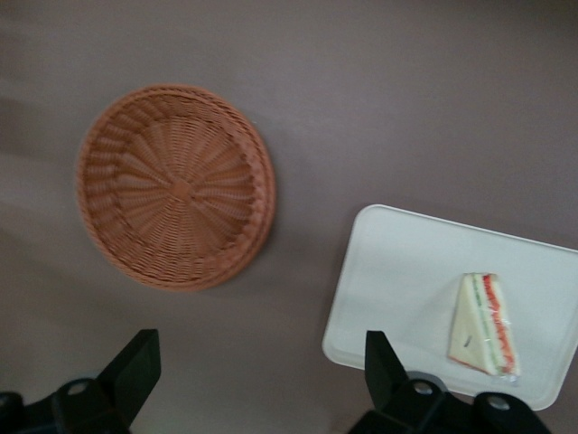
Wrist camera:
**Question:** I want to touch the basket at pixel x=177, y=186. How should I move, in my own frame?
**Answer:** left 6.3 inches, up 1.7 inches and forward 15.2 inches

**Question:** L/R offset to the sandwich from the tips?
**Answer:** right 11.4 inches

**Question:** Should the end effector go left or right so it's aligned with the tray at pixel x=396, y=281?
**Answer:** right

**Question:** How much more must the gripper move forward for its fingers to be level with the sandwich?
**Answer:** 12.2 inches

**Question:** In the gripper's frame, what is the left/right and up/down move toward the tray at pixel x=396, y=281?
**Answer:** right 7.0 inches and down 4.0 inches

